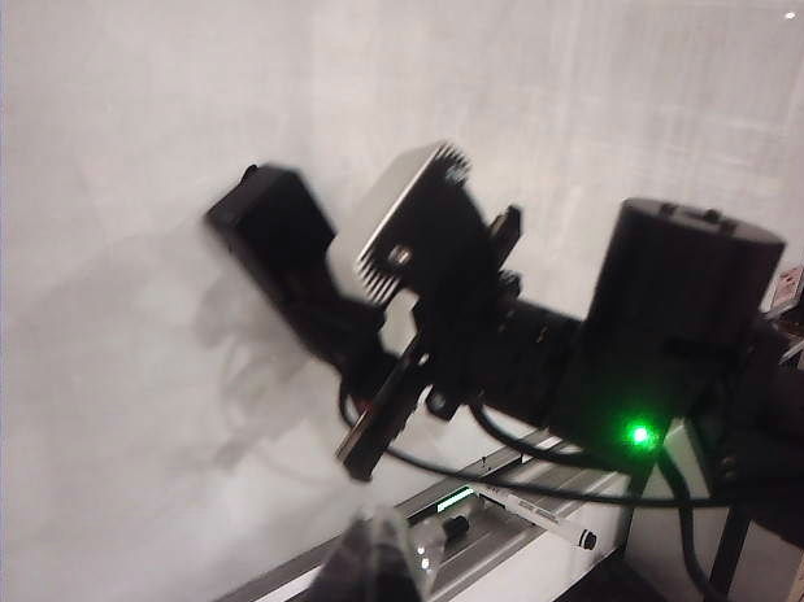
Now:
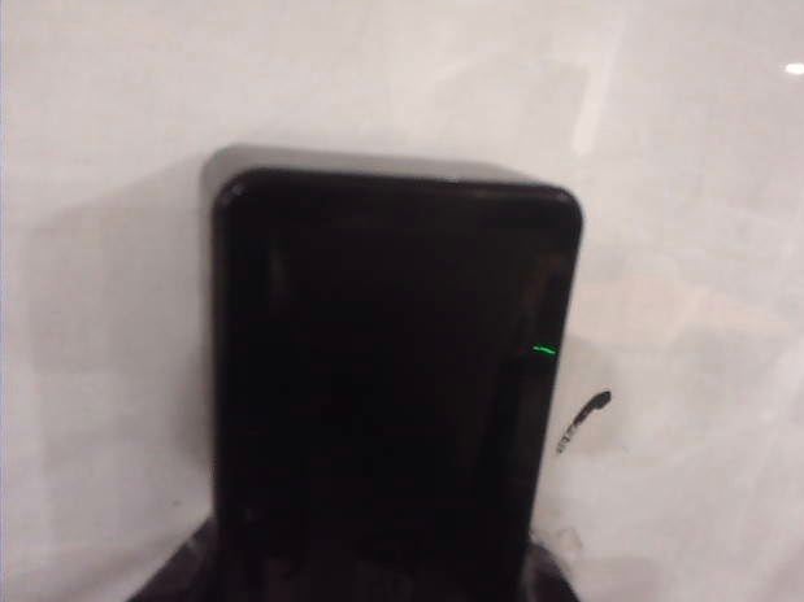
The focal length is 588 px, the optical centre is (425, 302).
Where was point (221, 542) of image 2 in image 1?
on the gripper
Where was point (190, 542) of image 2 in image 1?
on the gripper
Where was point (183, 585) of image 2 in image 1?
on the gripper
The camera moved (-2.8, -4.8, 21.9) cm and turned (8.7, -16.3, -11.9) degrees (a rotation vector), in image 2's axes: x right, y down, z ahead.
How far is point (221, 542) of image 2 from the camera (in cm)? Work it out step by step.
Same point in image 1: it moves with the camera, so can't triangulate
Depth ≈ 7.9 cm
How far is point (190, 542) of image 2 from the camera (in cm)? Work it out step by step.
Same point in image 1: it moves with the camera, so can't triangulate
Depth ≈ 8.6 cm
